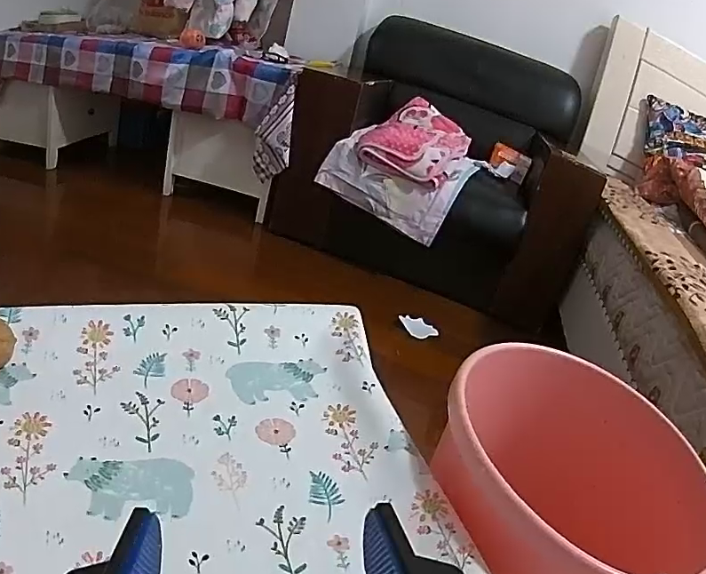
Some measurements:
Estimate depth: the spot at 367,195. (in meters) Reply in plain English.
The range from the camera to the spot at 367,195 is 1.52 m.
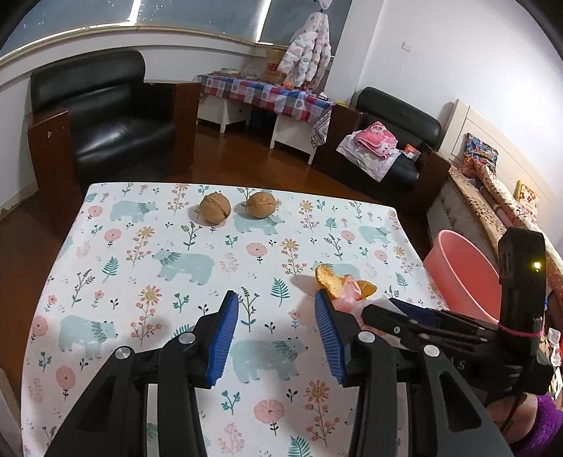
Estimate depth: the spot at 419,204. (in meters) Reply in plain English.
The range from the camera to the spot at 419,204 is 1.38 m.
